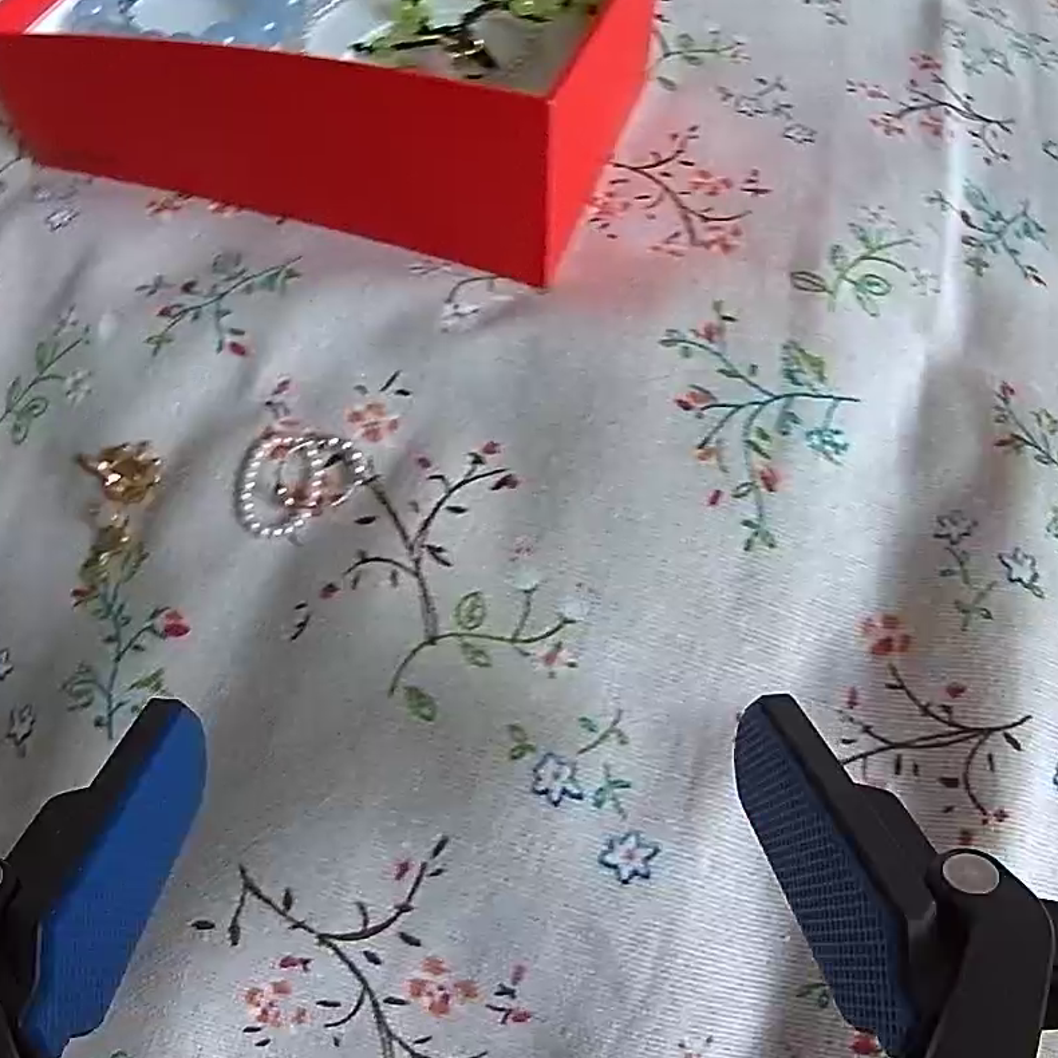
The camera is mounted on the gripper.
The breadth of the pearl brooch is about 2.7 cm.
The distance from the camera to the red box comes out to 17.5 cm.
